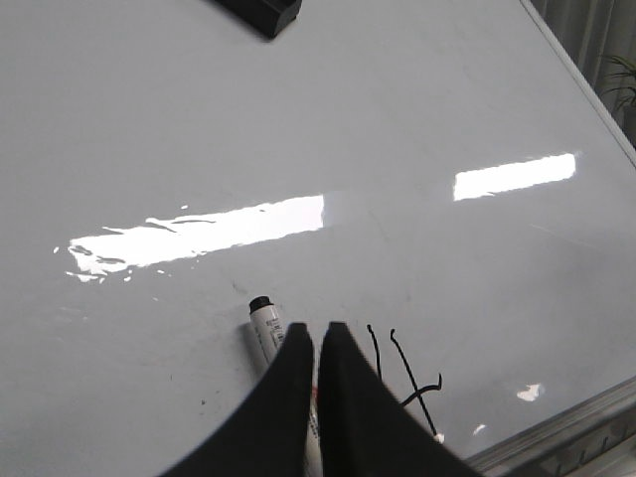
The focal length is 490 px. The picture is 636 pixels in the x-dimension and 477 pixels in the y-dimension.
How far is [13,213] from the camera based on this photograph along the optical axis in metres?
0.287

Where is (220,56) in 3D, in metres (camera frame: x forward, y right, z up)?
(0.406, -0.081, 0.134)

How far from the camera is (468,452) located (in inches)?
12.74

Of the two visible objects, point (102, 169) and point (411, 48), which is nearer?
point (102, 169)

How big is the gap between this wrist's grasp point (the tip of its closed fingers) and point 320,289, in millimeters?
224

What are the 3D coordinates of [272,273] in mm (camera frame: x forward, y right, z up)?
(331, -31, -37)

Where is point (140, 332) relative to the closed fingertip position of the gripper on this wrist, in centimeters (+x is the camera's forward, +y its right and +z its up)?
(16.6, -10.1, -3.2)

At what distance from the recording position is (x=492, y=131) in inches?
19.75

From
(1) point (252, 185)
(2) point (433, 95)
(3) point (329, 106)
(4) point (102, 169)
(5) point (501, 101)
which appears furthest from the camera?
(5) point (501, 101)

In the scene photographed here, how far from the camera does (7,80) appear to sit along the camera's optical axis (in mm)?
324

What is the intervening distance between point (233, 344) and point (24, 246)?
0.131m

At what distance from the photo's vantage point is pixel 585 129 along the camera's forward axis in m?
0.571

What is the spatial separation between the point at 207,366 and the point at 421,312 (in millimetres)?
161

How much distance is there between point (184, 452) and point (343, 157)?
0.245m

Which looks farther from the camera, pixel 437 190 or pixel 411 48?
pixel 411 48

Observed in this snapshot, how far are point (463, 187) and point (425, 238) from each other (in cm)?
7.9

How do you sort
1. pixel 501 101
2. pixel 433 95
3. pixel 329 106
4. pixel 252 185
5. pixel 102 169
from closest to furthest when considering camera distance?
pixel 102 169 → pixel 252 185 → pixel 329 106 → pixel 433 95 → pixel 501 101

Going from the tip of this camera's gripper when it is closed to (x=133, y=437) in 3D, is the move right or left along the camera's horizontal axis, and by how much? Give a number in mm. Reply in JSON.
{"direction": "left", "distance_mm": 96}

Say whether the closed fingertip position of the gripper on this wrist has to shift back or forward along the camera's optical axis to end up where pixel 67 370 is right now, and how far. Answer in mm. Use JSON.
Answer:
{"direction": "forward", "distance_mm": 144}

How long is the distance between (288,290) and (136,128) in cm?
15.5

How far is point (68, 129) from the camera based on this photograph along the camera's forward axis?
32.4cm

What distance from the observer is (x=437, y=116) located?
0.480 meters

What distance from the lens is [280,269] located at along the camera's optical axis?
0.335 metres

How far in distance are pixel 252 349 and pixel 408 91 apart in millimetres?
301

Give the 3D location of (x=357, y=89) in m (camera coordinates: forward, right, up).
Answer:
(0.453, 0.036, 0.119)

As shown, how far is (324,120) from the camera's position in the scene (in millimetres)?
418
